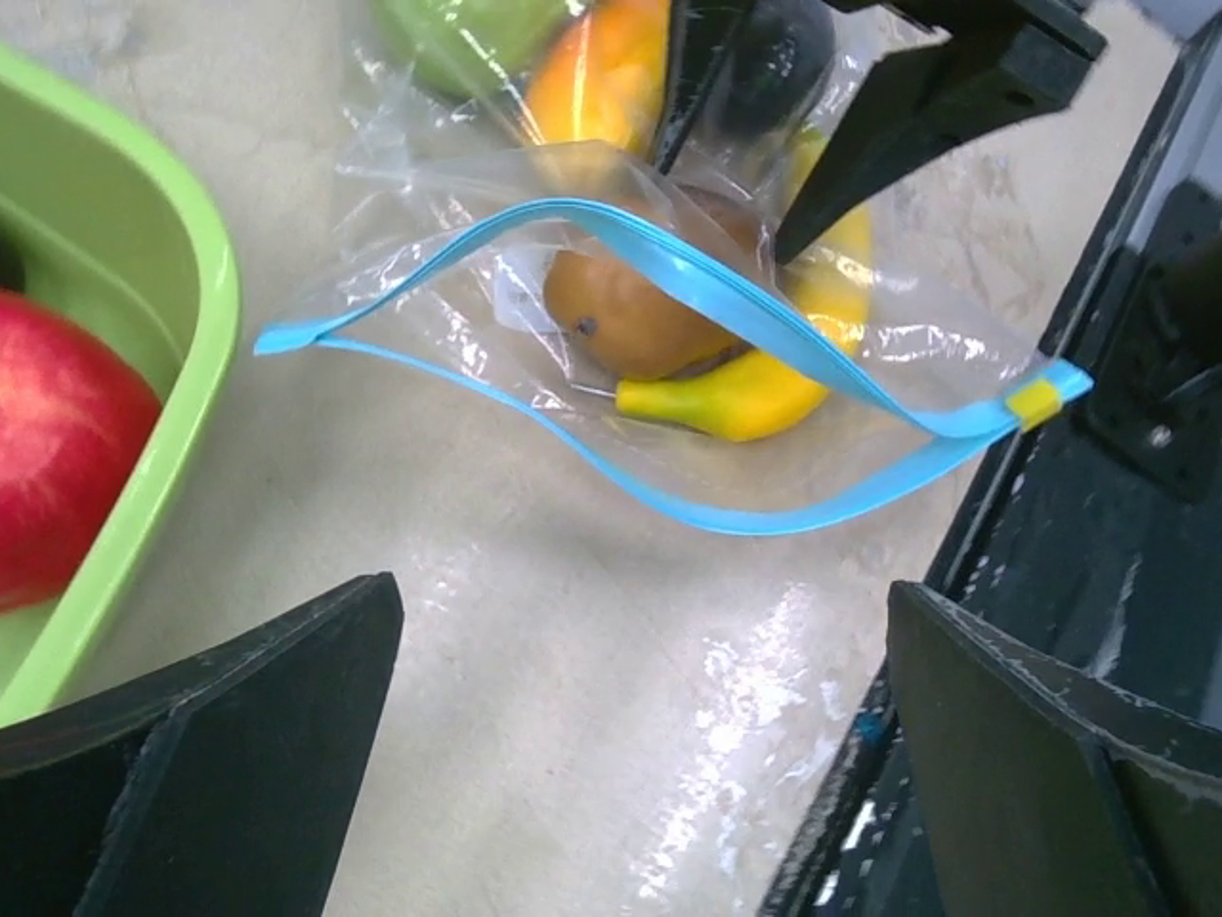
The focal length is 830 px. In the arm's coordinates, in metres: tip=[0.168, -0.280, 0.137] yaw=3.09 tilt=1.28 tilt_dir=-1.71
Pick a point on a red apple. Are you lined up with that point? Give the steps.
Red apple: at (10, 411)
Going straight down, the gripper lands at: (548, 700)
Gap right in the picture: about -0.130 m
Gap up in the picture: about 0.043 m
Picture right, in the arm's axes = (cos(yaw), sin(yaw)) = (cos(3.09), sin(3.09)) = (-0.999, 0.052)
Picture up, in the arm's axes = (-sin(yaw), cos(yaw)) = (-0.052, -0.999)
Move = gap right * picture right + gap up * picture up = -0.130 * (-0.999, 0.052) + 0.043 * (-0.052, -0.999) = (0.128, -0.050) m
Goal = tip + move = (0.168, -0.280) + (0.128, -0.050) = (0.296, -0.330) m
Length of the move = sqrt(0.128^2 + (-0.050)^2) = 0.137 m
Lined up (within 0.02 m)? 0.137 >= 0.02, so no
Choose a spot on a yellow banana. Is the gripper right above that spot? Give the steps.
Yellow banana: at (745, 400)
Going straight down, the gripper lands at: (548, 700)
Gap right in the picture: about 0.058 m
Gap up in the picture: about 0.100 m
Picture right, in the arm's axes = (cos(yaw), sin(yaw)) = (cos(3.09), sin(3.09)) = (-0.999, 0.052)
Picture up, in the arm's axes = (-sin(yaw), cos(yaw)) = (-0.052, -0.999)
Move = gap right * picture right + gap up * picture up = 0.058 * (-0.999, 0.052) + 0.100 * (-0.052, -0.999) = (-0.063, -0.097) m
Goal = tip + move = (0.168, -0.280) + (-0.063, -0.097) = (0.105, -0.377) m
Length of the move = sqrt((-0.063)^2 + (-0.097)^2) = 0.116 m
Lined up (within 0.02 m)? 0.116 >= 0.02, so no
